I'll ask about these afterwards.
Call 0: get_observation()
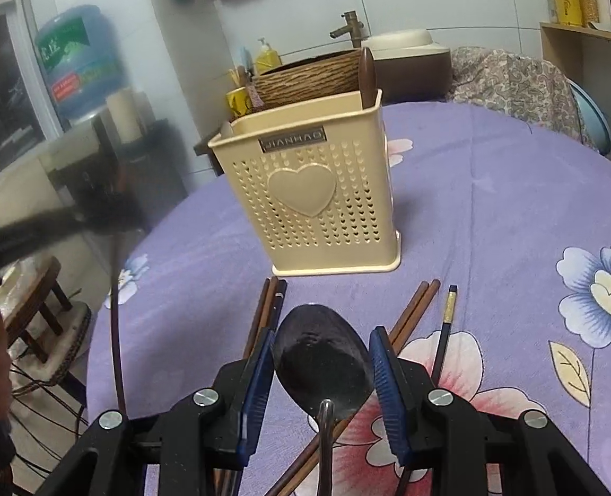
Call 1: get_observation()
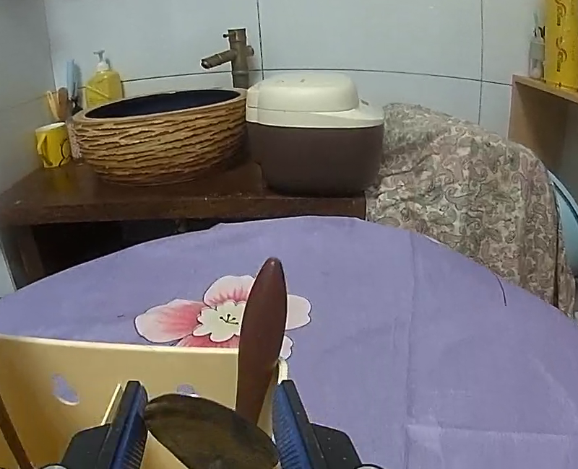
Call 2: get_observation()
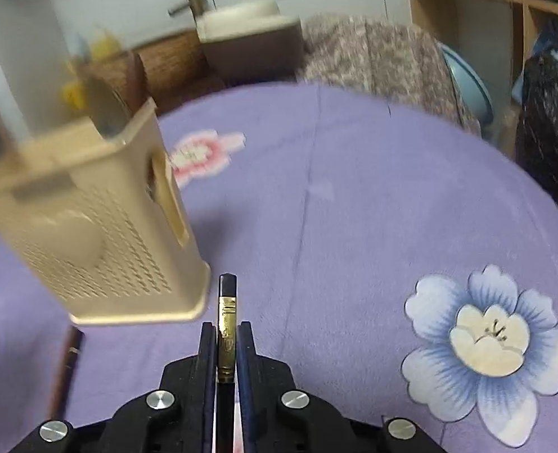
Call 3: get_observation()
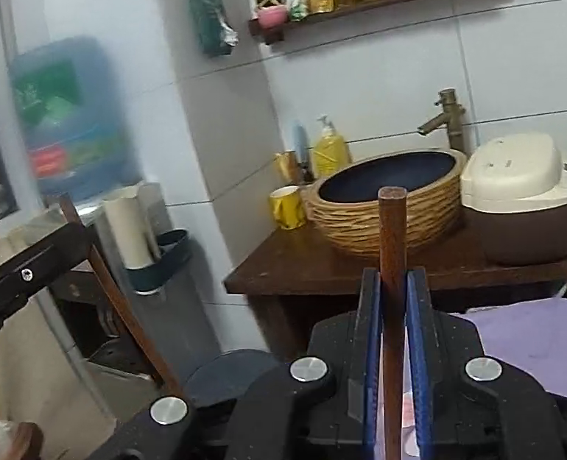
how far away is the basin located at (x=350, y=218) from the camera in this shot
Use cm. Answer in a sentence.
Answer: Looking through the camera, the basin located at (x=350, y=218) is about 91.0 cm away.
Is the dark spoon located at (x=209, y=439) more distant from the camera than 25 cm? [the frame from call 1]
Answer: Nope.
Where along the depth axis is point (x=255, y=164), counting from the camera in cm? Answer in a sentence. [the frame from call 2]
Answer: The camera sees point (x=255, y=164) at a depth of 42.2 cm.
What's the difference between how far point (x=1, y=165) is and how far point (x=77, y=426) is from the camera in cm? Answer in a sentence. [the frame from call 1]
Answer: The depth gap between point (x=77, y=426) and the farther point (x=1, y=165) is 68.9 cm.
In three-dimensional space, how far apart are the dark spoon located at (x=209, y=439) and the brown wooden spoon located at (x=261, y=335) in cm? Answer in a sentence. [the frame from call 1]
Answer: The distance of the dark spoon located at (x=209, y=439) from the brown wooden spoon located at (x=261, y=335) is about 4.8 cm.
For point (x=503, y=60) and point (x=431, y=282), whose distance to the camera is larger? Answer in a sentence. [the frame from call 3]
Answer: Out of point (x=503, y=60) and point (x=431, y=282), the one further from the camera is point (x=503, y=60).
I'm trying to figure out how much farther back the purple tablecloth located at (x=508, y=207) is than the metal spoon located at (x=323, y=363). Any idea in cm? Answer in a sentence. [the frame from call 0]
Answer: Measured from the camera, the purple tablecloth located at (x=508, y=207) sits behind the metal spoon located at (x=323, y=363) by 21.0 cm.
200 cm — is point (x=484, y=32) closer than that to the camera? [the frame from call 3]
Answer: Yep.
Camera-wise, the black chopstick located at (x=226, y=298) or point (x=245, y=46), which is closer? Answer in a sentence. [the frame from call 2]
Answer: Of the black chopstick located at (x=226, y=298) and point (x=245, y=46), the one in front from the camera's view is the black chopstick located at (x=226, y=298).
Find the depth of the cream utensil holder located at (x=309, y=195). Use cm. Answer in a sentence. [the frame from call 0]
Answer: The camera sees the cream utensil holder located at (x=309, y=195) at a depth of 26.6 cm.
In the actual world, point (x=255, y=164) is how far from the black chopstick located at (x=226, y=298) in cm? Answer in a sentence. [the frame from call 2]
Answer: The estimated distance from the black chopstick located at (x=226, y=298) to point (x=255, y=164) is 31.4 cm.
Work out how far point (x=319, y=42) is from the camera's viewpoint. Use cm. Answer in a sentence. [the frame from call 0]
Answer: The camera is separated from point (x=319, y=42) by 109.9 cm.
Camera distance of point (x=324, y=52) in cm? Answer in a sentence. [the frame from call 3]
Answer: Point (x=324, y=52) sits 121.8 cm from the camera.
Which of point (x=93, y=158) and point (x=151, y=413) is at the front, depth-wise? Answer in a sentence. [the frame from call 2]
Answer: Of point (x=93, y=158) and point (x=151, y=413), nearest the camera position is point (x=151, y=413).
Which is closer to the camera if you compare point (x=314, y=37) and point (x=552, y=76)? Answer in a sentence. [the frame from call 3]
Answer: Of point (x=314, y=37) and point (x=552, y=76), the one in front from the camera's view is point (x=552, y=76).
